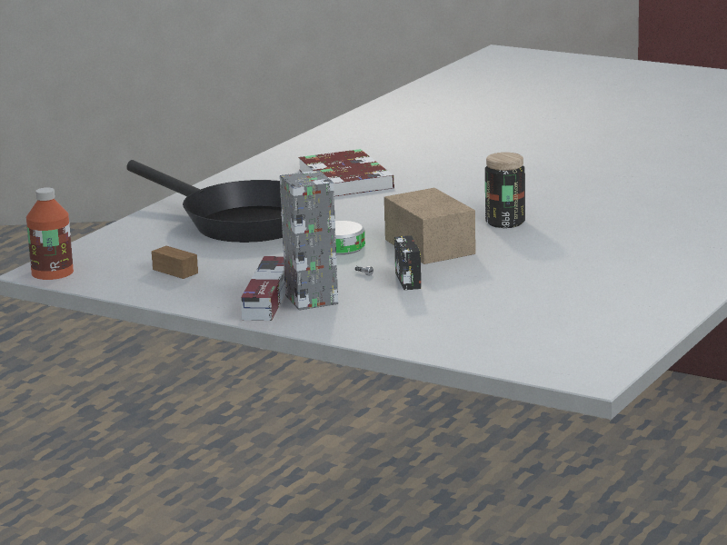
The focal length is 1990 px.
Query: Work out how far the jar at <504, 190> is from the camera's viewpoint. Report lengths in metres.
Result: approx. 3.42 m
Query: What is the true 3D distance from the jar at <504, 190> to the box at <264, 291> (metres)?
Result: approx. 0.55 m
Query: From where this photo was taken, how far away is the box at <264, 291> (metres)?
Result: approx. 3.09 m
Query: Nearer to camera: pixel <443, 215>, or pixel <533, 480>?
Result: pixel <443, 215>
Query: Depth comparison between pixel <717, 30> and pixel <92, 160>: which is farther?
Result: pixel <92, 160>
